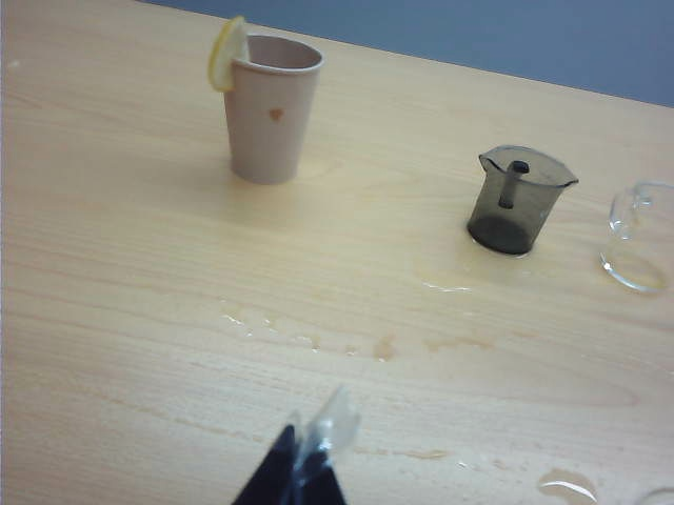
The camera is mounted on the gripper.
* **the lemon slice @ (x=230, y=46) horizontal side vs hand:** left
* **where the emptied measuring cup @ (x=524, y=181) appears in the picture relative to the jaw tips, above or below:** above
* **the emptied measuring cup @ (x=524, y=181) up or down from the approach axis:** down
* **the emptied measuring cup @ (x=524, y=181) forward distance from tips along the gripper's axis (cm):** 23.6
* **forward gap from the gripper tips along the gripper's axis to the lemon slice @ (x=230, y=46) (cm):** 26.6
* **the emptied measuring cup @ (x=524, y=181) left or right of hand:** right
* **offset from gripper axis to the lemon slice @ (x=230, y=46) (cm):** left 6.7 / up 4.7
